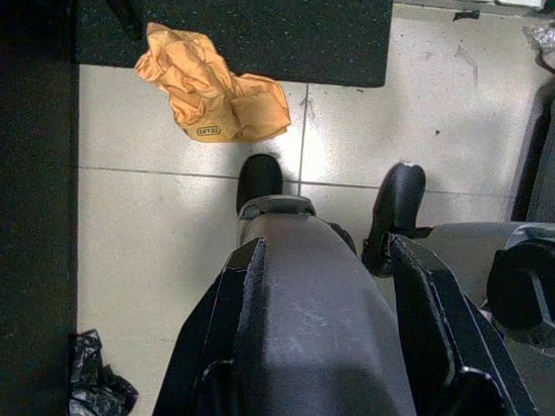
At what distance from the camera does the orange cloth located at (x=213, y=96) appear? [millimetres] 496 mm.
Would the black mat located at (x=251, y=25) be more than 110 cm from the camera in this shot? No.
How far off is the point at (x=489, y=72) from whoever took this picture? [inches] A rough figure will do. 23 in.
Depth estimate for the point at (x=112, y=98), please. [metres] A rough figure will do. 0.56 m.
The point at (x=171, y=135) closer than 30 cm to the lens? No.
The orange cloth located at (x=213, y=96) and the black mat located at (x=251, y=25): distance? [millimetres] 129 mm.
